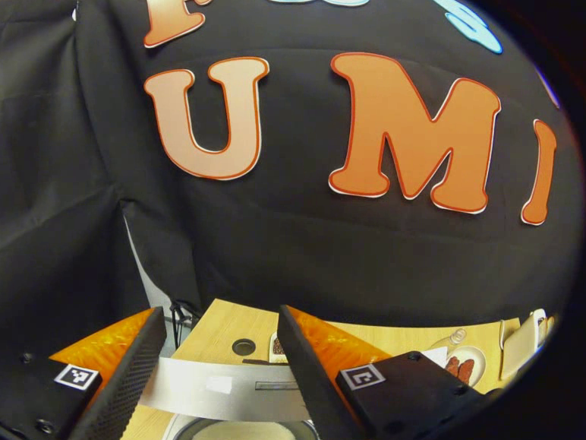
sensor-to-surface at 291,156 distance: 0.50 m
sensor-to-surface at 410,276 distance: 0.55 m
sensor-to-surface at 50,271 distance: 0.40 m
sensor-to-surface at 219,260 distance: 0.72 m
sensor-to-surface at 263,272 distance: 0.68 m
sensor-to-surface at 335,378 distance: 0.08 m
the surface at 266,175 z distance from camera: 0.54 m
